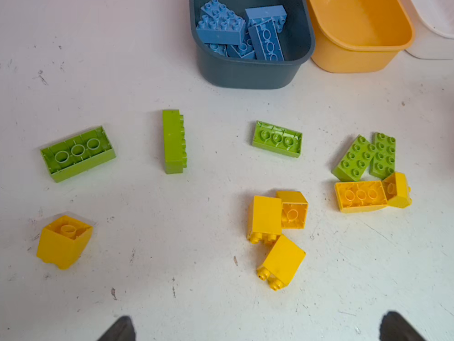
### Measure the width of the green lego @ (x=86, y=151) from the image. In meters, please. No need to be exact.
0.04

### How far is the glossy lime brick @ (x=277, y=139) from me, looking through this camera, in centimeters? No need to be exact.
40

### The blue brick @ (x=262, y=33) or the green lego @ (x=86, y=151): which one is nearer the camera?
green lego

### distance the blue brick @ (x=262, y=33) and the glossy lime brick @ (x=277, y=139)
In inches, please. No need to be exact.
6

